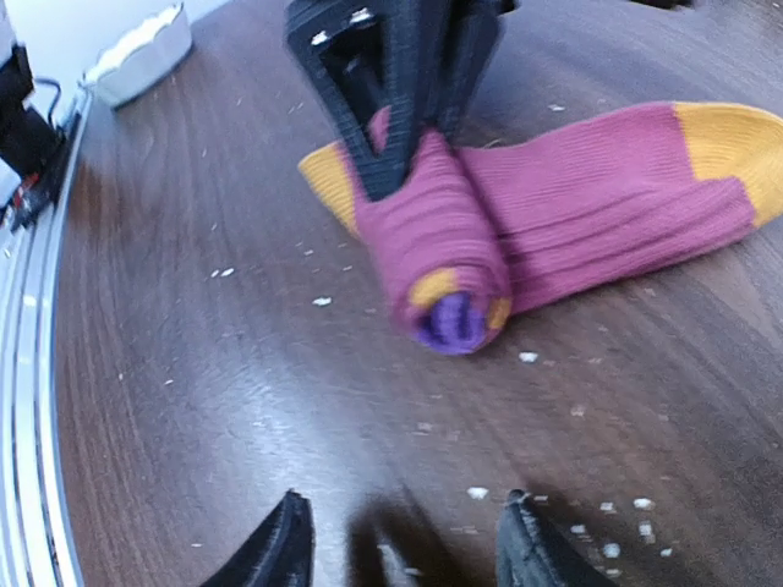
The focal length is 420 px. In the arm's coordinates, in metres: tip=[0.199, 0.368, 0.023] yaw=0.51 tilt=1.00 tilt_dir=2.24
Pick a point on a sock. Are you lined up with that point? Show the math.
Sock: pixel (629, 192)
Spot straight below the gripper: (415, 514)
Error right in the picture: about 0.080 m
Error up in the picture: about 0.089 m
Picture right, in the arm's axes = (cos(yaw), sin(yaw)) = (cos(0.51), sin(0.51)) = (0.873, 0.488)
Picture up, in the arm's axes = (-sin(yaw), cos(yaw)) = (-0.488, 0.873)
Move = error right * picture right + error up * picture up = 0.080 * (0.873, 0.488) + 0.089 * (-0.488, 0.873) = (0.026, 0.117) m
Goal = tip + move = (0.199, 0.368) + (0.026, 0.117) = (0.225, 0.485) m
Distance to move = sqrt(0.026^2 + 0.117^2) = 0.120 m
Lined up (within 0.02 m)? 0.120 >= 0.02, so no
